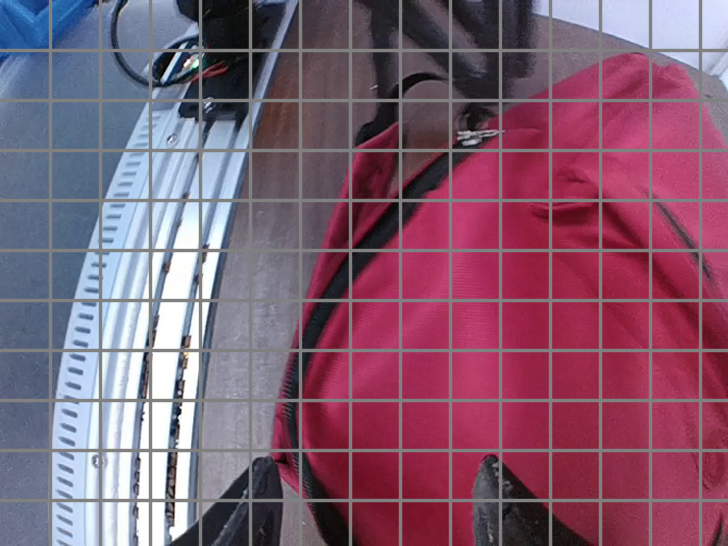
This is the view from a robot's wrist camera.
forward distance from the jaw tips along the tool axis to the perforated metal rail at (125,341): 13.9 centimetres
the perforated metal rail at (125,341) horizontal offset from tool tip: 18.3 centimetres to the left
